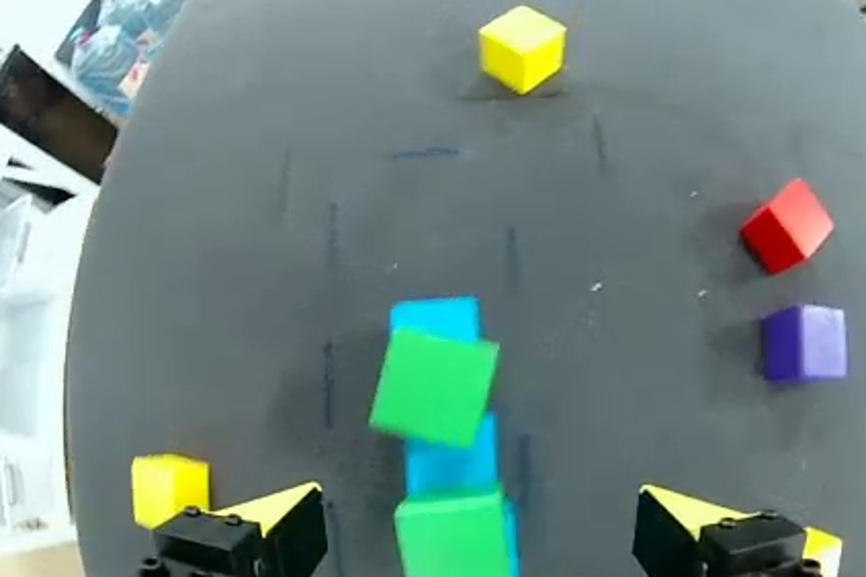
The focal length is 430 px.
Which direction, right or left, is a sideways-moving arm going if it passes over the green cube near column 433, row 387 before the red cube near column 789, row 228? Right.
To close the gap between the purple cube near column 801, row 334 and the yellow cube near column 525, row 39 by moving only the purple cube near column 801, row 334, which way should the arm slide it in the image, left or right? Left.
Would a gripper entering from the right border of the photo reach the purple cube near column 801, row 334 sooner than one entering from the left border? Yes.
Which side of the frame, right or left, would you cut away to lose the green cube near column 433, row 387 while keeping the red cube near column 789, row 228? Left.
